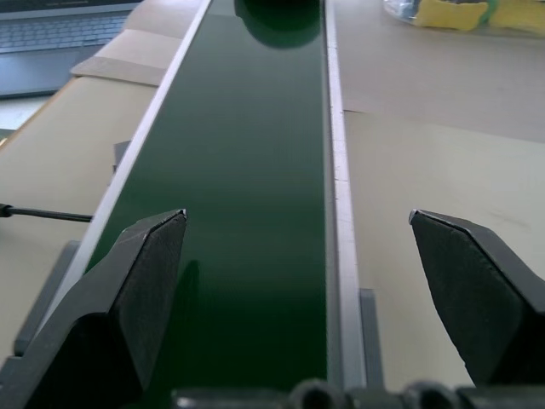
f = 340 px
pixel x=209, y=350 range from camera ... 9 centimetres
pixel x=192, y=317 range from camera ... 10 centimetres
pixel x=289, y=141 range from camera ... 14 centimetres
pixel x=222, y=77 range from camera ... 17 centimetres
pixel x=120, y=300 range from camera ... 6 centimetres
